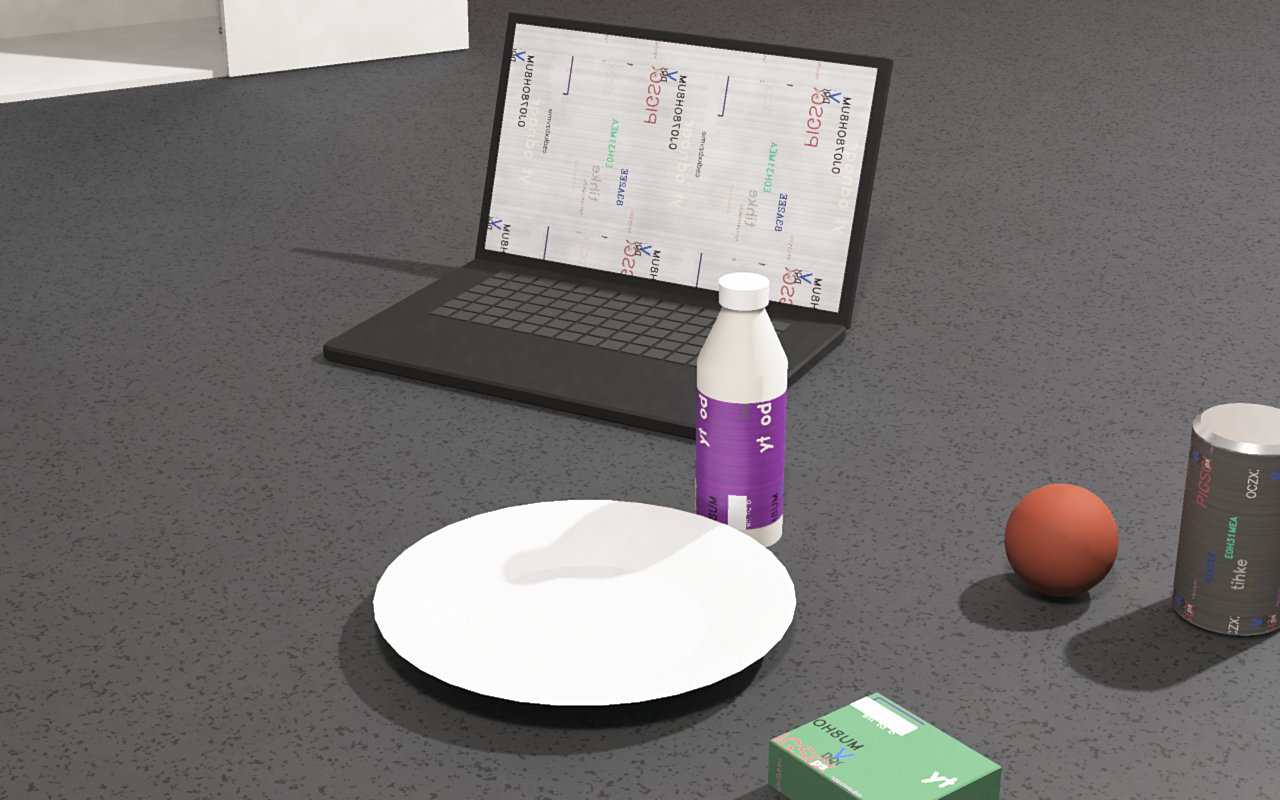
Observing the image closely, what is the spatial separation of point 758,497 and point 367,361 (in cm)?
40.3

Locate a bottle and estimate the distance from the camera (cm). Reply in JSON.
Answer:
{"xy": [742, 414], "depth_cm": 123.7}

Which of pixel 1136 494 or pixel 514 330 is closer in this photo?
pixel 1136 494

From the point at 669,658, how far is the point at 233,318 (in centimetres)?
63.7

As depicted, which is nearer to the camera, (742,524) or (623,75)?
(742,524)

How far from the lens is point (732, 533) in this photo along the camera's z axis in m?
1.247

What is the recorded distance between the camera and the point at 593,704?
1.067 m

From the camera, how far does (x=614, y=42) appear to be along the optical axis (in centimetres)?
167.2

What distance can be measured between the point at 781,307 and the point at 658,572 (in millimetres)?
432

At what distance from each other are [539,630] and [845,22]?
5.181ft

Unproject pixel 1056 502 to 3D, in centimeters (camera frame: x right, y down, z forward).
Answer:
(24.3, 6.0, 119.3)

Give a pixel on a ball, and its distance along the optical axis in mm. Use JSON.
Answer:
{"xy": [1061, 540], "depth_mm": 1183}

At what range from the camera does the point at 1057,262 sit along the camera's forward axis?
1766 mm

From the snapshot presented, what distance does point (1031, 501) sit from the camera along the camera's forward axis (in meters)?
1.203

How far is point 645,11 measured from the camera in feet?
8.702

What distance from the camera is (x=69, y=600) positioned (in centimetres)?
121.6

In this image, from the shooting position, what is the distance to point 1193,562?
1.172m

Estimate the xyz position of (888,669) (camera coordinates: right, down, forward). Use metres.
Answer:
(0.139, 0.151, 1.144)

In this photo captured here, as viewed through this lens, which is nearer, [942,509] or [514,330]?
[942,509]
